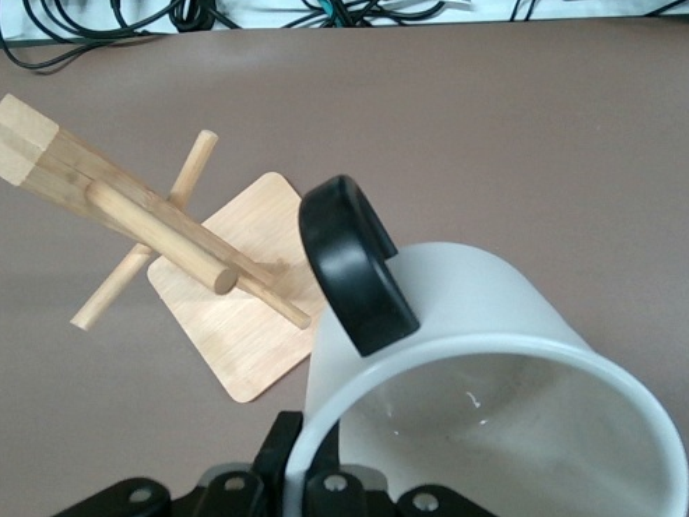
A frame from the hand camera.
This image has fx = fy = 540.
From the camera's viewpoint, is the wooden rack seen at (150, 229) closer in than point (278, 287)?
Yes.
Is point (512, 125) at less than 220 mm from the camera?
No.
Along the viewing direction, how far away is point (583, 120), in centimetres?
Approximately 50.5 cm.
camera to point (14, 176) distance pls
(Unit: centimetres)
Approximately 17.5 cm.
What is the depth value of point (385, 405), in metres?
Approximately 0.206 m.
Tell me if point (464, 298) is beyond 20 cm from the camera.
No.
